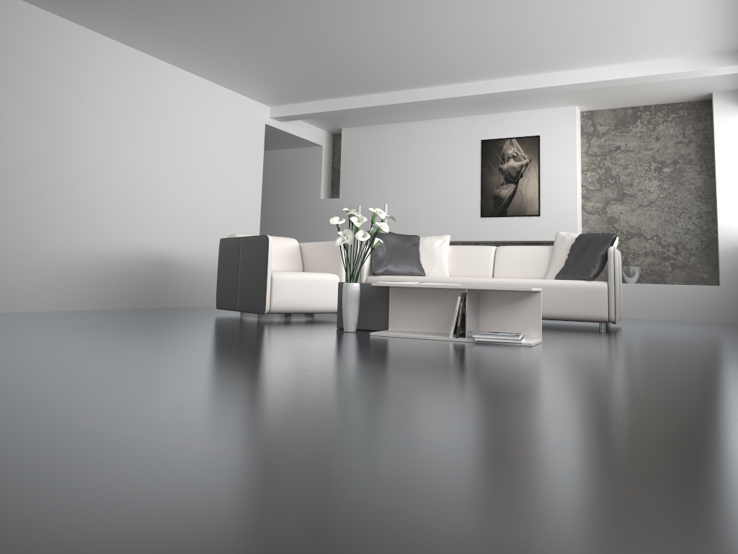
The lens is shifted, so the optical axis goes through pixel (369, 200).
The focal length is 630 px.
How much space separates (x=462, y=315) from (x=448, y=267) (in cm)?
255

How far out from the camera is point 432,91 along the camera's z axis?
7.11 meters

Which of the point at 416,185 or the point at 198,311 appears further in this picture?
the point at 416,185

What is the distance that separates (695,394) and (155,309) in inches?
203

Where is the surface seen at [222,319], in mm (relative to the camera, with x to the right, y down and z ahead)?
(-1140, 920, 4932)

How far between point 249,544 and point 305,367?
5.23ft

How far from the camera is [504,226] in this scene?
7.89 metres

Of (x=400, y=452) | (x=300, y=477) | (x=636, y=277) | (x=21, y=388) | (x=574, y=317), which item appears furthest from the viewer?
(x=636, y=277)

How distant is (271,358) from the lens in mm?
2585

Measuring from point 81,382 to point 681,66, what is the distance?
230 inches

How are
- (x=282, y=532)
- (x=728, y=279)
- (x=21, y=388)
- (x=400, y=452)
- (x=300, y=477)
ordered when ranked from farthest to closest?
(x=728, y=279)
(x=21, y=388)
(x=400, y=452)
(x=300, y=477)
(x=282, y=532)

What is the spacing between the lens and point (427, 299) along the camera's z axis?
4013mm

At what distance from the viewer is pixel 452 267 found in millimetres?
6172

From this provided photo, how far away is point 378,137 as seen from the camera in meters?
8.85

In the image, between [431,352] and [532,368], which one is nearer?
[532,368]

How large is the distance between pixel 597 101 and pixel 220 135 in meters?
4.42

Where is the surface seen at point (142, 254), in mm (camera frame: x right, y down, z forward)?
(-2207, 527, 6179)

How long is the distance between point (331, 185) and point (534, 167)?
3.07 meters

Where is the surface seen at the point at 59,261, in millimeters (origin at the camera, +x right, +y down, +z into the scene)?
(-2621, 514, 5373)

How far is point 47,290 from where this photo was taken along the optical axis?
5.27 metres

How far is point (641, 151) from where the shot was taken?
7.53 metres

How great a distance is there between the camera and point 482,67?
6413 millimetres

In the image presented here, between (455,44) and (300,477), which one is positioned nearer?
(300,477)
